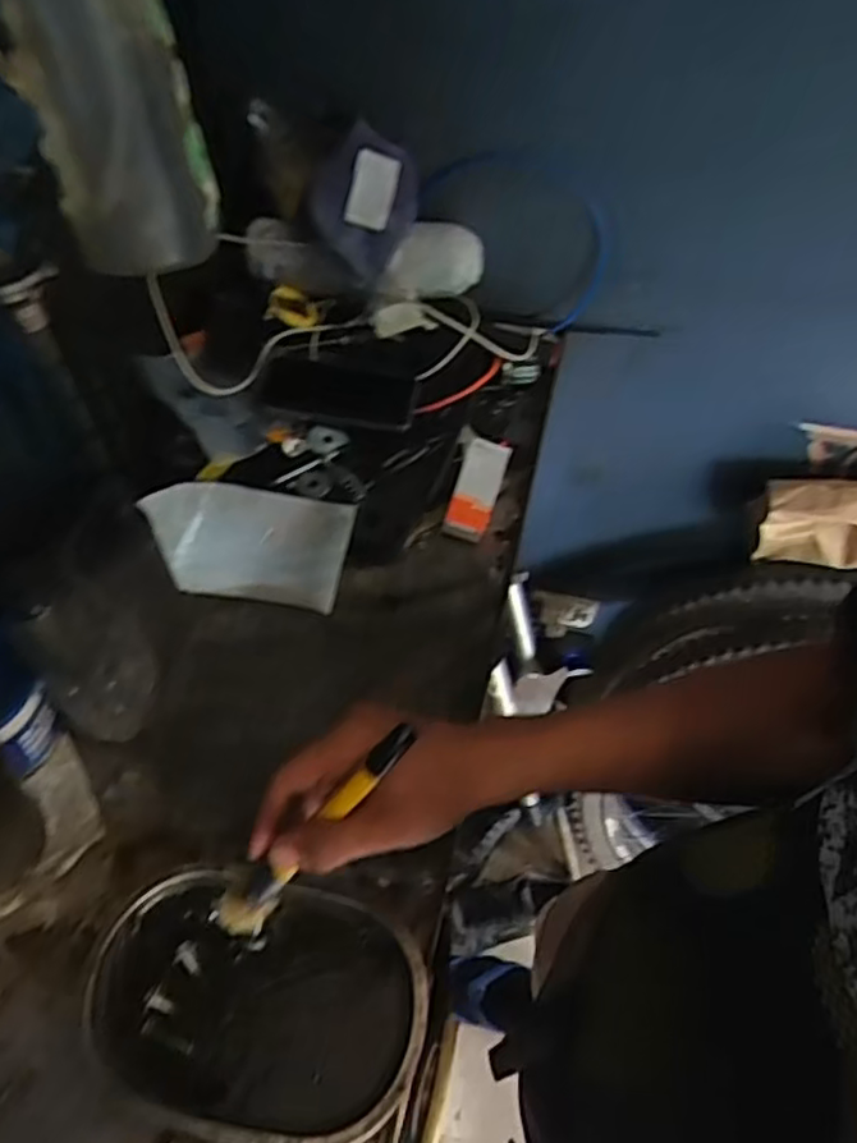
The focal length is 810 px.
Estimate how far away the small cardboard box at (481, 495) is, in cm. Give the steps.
Opposite edges: (490, 441), (462, 539)
Real size ≈ 10.2 cm
Size in the image = √((490 - 462)² + (539 - 441)²) = 102 px
Distance from the camera = focal length × real size / size in the image = 810 × 10.2 / 102 = 81.0 cm
